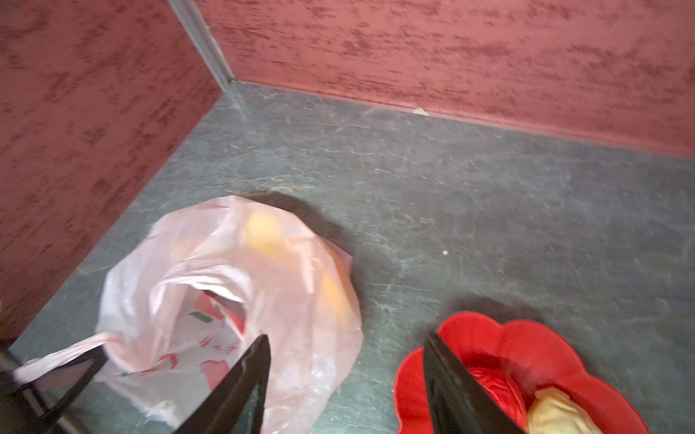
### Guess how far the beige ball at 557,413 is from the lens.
The camera is 250 millimetres from the beige ball at 557,413.

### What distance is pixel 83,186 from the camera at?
510 millimetres or so.

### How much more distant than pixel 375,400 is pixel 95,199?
Pixel 95,199 is farther by 212 millimetres.

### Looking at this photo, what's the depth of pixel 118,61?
About 508 millimetres.

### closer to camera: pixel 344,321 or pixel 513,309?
Pixel 344,321.

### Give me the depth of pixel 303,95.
Around 630 millimetres.

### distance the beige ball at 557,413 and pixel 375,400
roughly 196 millimetres

